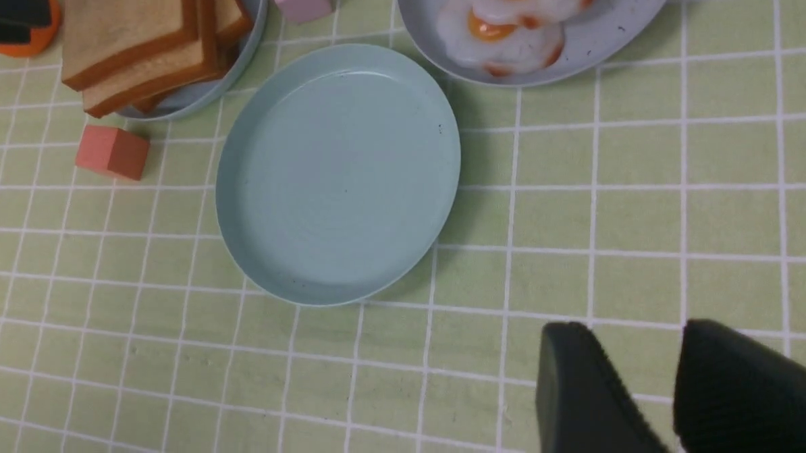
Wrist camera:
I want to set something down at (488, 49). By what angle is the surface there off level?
2 deg
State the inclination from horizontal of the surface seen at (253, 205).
6 deg
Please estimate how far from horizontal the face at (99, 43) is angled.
2 deg
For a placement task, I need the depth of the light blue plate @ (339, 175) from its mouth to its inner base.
15mm
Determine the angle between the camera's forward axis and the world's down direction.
24 deg
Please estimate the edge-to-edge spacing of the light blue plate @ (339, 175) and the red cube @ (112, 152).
85mm
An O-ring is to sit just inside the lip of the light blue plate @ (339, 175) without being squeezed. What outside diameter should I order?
174mm
